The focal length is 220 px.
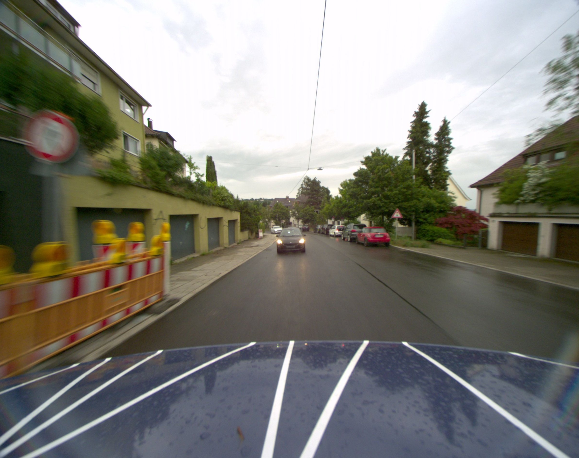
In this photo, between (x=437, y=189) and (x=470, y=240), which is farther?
(x=437, y=189)

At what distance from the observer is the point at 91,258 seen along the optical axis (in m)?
3.27

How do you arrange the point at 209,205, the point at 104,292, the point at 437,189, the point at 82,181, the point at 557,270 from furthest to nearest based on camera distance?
the point at 437,189 → the point at 209,205 → the point at 557,270 → the point at 104,292 → the point at 82,181

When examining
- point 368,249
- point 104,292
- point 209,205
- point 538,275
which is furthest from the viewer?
point 368,249

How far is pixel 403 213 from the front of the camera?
59.1ft

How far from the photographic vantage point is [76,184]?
2.74 m

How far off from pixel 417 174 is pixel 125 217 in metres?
23.9

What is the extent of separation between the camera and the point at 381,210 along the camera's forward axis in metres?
18.5

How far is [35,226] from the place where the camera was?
429 cm

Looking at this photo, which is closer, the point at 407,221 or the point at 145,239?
the point at 145,239

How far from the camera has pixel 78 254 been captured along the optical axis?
5721mm

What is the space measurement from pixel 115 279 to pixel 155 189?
20.0 ft

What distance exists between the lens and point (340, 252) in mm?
12706

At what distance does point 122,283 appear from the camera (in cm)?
338

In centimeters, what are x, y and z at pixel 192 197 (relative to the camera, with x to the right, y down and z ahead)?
(-487, -157, 1114)

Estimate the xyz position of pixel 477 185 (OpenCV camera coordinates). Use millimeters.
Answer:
(19551, -4492, 22631)

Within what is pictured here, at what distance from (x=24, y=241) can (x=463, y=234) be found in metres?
23.8

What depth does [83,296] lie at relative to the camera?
109 inches

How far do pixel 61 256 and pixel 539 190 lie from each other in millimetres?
19205

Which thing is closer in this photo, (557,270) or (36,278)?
(36,278)

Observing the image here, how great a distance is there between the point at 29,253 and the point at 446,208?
949 inches

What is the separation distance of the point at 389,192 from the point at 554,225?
30.0ft

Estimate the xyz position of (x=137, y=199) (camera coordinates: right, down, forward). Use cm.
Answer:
(-507, -99, 741)
